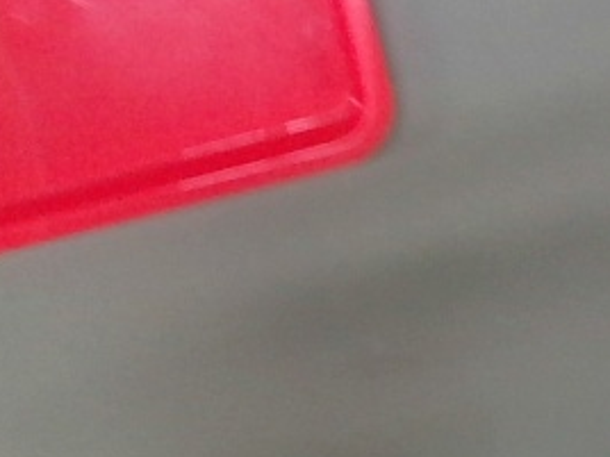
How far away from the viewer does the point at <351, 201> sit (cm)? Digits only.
55.4
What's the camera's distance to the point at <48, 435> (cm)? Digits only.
62.8
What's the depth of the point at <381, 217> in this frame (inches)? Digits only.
21.9
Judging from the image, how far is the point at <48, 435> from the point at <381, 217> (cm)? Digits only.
27.7
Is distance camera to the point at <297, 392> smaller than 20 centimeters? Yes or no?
No.
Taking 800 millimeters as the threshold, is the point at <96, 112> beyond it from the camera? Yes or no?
No.
